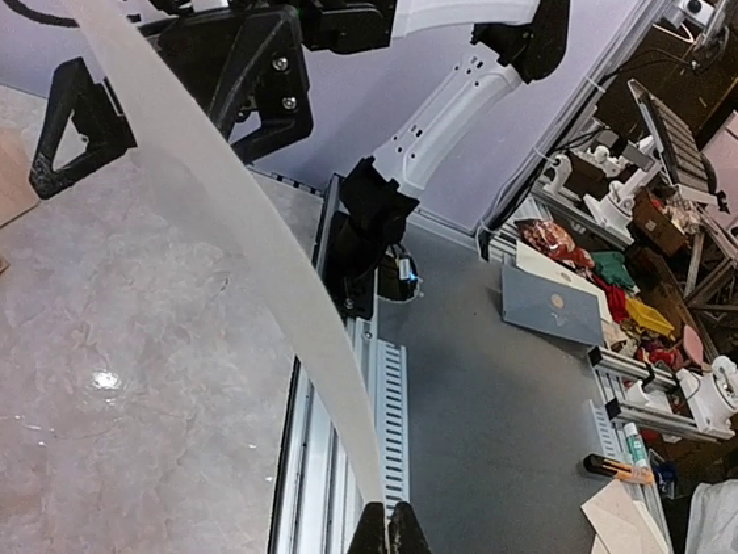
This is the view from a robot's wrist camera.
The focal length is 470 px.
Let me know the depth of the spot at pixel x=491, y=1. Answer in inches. The spot at pixel x=491, y=1 sits about 14 in away.
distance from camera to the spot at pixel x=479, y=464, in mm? Estimated at 495 mm.
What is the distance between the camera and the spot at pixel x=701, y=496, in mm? Estimated at 689 mm.
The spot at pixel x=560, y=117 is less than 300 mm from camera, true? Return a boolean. False
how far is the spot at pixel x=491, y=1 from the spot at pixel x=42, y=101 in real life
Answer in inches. Roughly 27 in in a straight line.
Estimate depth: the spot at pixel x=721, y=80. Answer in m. Somewhere near 3.58 m.
